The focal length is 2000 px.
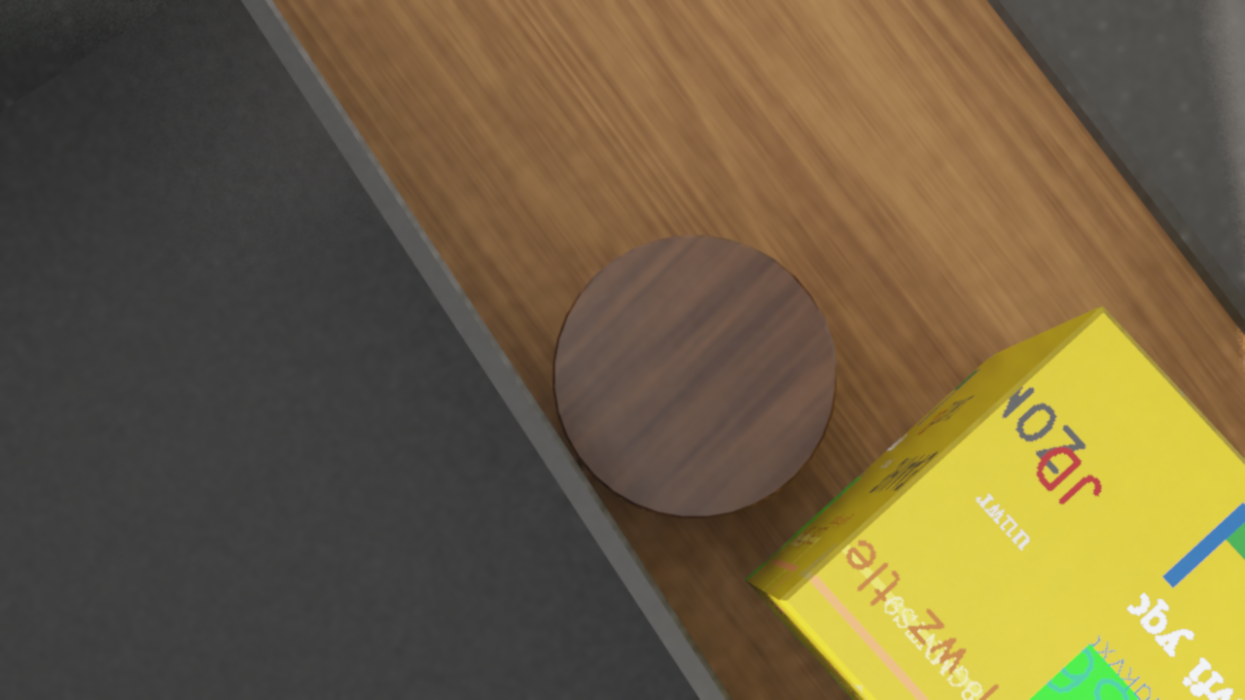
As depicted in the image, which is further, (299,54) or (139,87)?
(139,87)

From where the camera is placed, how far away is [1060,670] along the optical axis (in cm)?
28.5

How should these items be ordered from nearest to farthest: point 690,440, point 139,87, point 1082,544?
point 1082,544 < point 690,440 < point 139,87

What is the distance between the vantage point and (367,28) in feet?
1.272

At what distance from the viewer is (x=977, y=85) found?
38.6cm

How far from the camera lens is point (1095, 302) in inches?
15.05

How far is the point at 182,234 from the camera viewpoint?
1.252 ft

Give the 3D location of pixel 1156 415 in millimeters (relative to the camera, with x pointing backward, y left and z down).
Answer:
(-288, -77, 9)

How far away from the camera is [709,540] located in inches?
14.92

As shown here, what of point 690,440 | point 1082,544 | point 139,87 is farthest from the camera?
point 139,87

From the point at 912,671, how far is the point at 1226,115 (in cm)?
14.6

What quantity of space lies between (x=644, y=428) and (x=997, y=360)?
0.214 ft

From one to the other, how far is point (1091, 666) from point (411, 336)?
5.93 inches

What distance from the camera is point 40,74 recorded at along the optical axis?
1.242 feet

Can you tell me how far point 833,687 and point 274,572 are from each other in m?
0.108

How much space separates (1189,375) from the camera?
1.250ft

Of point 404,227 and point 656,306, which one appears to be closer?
point 404,227

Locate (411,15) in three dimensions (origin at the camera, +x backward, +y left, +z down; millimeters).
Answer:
(-388, 41, -65)

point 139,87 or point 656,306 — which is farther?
point 139,87

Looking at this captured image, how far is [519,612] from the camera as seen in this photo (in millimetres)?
375

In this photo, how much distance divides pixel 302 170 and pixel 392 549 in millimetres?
75

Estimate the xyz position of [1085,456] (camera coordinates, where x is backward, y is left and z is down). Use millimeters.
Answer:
(-287, -67, 15)

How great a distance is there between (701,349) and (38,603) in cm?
13.5
